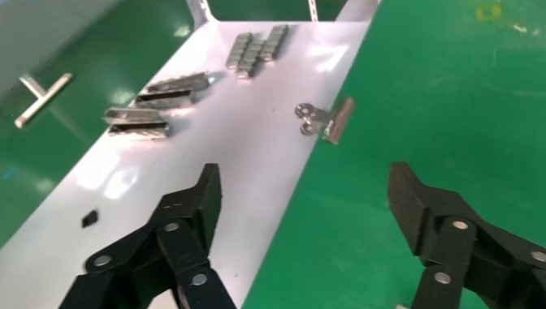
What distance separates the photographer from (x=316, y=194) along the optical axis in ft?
1.19

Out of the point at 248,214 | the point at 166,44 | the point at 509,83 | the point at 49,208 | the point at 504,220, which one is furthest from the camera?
the point at 166,44

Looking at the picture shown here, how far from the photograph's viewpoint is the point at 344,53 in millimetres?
671

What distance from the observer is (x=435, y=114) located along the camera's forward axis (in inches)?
15.37

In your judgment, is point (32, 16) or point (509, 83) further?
point (32, 16)

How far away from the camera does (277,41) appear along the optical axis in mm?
729

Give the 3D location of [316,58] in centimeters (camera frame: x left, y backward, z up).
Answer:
(-8.4, -68.1, 18.4)

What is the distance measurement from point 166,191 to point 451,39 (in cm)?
47.1

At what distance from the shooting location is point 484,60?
1.393ft

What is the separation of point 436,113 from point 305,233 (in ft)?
0.66

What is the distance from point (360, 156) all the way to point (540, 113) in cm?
19.1

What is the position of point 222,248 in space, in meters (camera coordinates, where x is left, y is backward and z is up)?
(0.068, -0.473, -0.126)

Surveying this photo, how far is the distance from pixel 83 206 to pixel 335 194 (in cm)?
46.1

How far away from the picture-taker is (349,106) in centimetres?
42.6

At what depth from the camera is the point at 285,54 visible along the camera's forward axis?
71.0 centimetres

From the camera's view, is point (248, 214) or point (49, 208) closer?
point (248, 214)

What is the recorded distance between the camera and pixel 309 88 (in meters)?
0.63

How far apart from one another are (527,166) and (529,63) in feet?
0.51

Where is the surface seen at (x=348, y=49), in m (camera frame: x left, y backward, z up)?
(-0.146, -0.677, 0.203)

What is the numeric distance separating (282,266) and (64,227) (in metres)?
0.44

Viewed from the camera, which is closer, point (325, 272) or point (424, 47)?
point (325, 272)

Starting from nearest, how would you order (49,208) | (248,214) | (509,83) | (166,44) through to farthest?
1. (509,83)
2. (248,214)
3. (49,208)
4. (166,44)

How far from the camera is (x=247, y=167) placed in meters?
0.55
